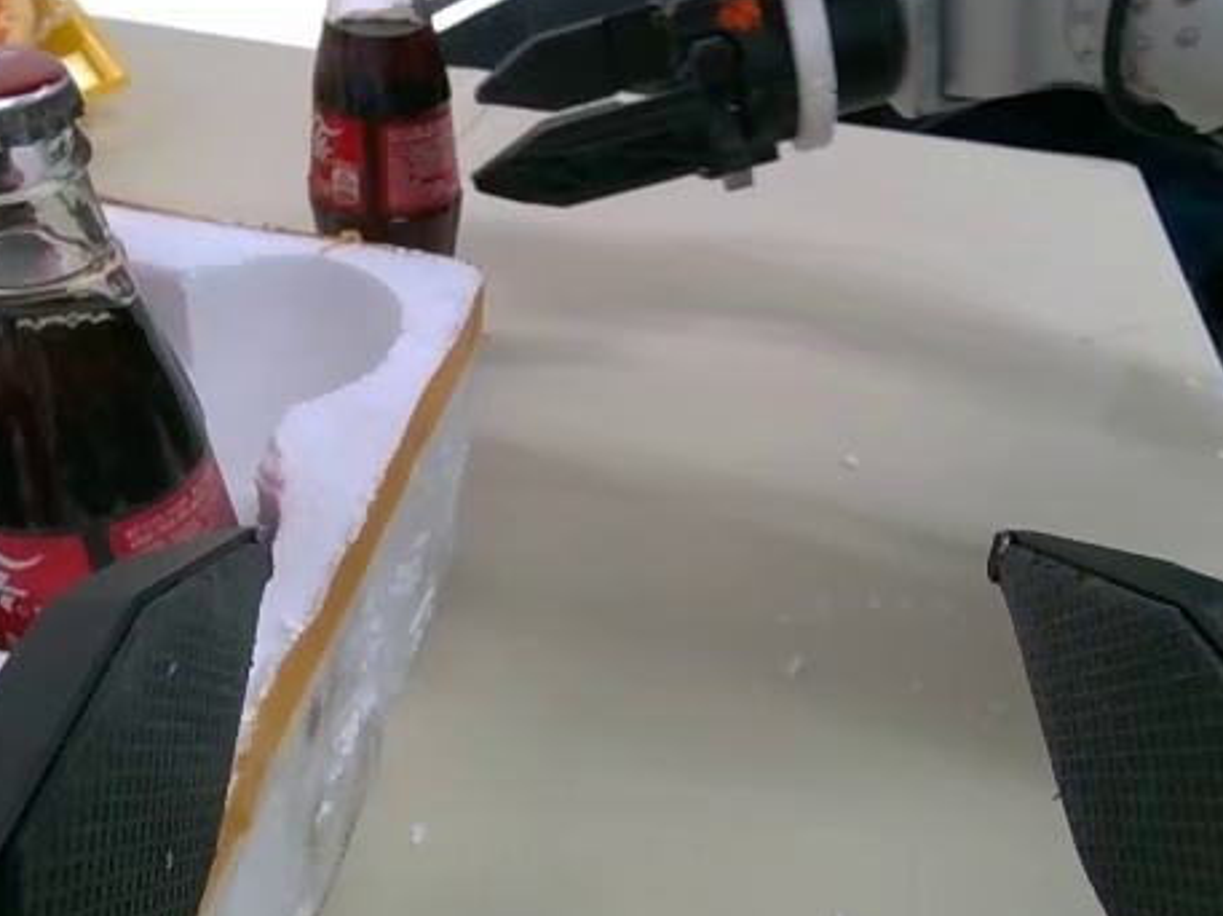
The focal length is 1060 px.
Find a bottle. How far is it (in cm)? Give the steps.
Position in the image: (386, 170)
Endpoints: (318, 55), (443, 62)
Apparent span = √((443 − 318)² + (62 − 55)²) = 125 px
Actual span ≈ 4.3 cm
Distance = focal length × actual span ÷ apparent span = 1060 × 4.3 ÷ 125 = 36.5 cm
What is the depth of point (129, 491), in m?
0.189
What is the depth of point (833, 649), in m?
0.319
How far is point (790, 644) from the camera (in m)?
0.319
